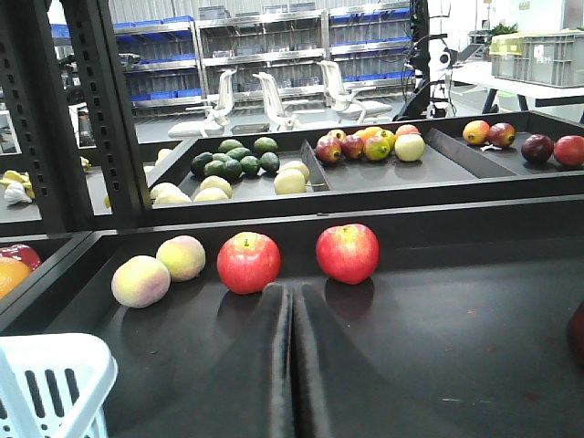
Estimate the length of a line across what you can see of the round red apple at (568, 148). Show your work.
Physical span ≈ 7.7 cm
Edges: (568, 135), (568, 165)
Span in the image = 165 - 135 = 30 px
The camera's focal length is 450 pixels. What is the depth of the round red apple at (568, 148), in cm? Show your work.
Depth = focal length × physical span / span in the image = 450 × 7.7 / 30 = 115.5 cm
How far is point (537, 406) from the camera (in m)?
0.452
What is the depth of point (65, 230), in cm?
84.9
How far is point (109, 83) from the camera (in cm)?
76.9
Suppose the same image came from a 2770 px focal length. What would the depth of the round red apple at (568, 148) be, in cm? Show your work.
Depth = focal length × physical span / span in the image = 2770 × 7.7 / 30 = 711.0 cm
